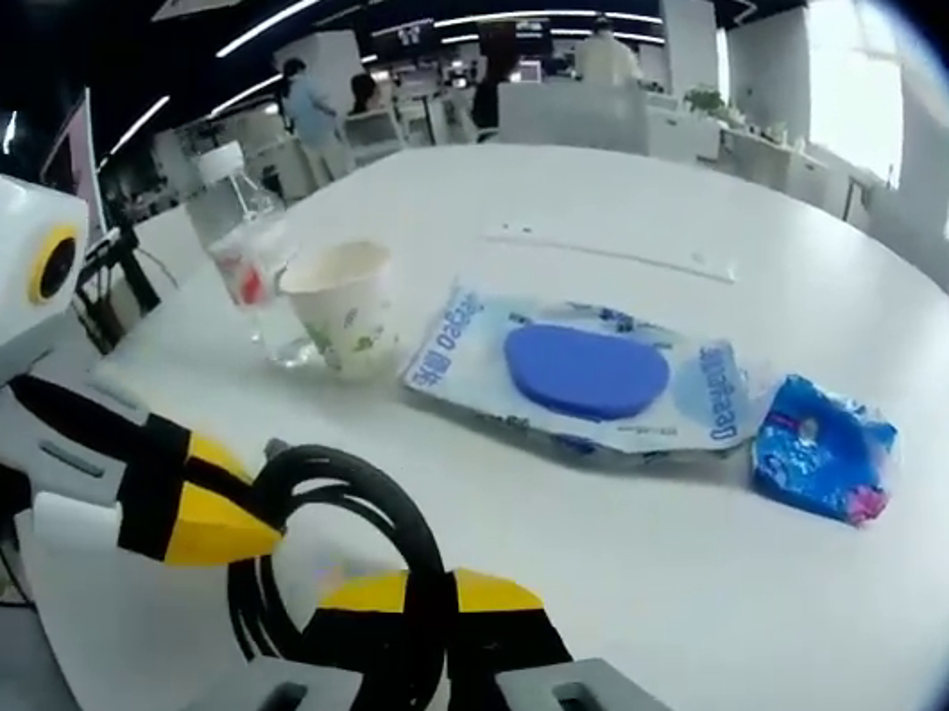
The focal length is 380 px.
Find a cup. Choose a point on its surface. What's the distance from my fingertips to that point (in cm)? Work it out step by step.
Where the fingertips would meet: at (453, 554), depth ≈ 12.8 cm
Cup: at (335, 287), depth ≈ 20.0 cm
Forward = object depth − fingertip depth = 20.0 − 12.8 = 7.2 cm
Right of the fingertips ≈ -5.9 cm
Down from the fingertips ≈ -11.7 cm
Distance = √(forward² + right² + down²) = √(7.2² + (-5.9)² + (-11.7)²) = 15.0 cm
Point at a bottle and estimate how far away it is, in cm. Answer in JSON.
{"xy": [240, 219], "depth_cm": 20.4}
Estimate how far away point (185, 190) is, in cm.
385.1
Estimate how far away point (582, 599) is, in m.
0.141
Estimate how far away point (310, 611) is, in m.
0.159
